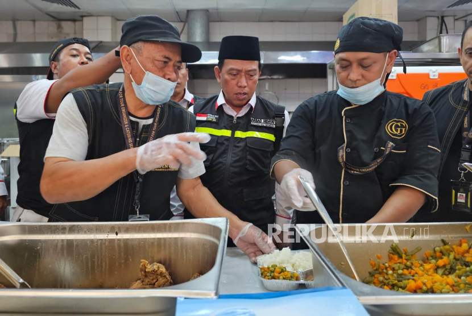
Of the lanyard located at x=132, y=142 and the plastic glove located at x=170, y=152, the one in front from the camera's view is the plastic glove.
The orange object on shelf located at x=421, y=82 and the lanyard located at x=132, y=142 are six feet apart.
